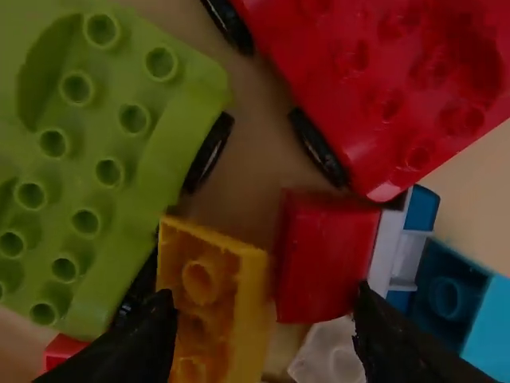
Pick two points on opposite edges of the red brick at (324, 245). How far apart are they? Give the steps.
True span ≈ 3.7 cm
Endpoints: (308, 322), (335, 200)
Apparent span = √((335 - 308)² + (322 - 200)²) = 125 px
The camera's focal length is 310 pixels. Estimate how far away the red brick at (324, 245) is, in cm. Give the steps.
Distance = focal length · true span / apparent span = 310 · 3.7 / 125 = 9.2 cm
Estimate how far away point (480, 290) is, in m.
0.090
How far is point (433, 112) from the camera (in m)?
0.081
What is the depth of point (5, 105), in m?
0.078
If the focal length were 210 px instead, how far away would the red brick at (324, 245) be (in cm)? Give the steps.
Distance = focal length · true span / apparent span = 210 · 3.7 / 125 = 6.2 cm
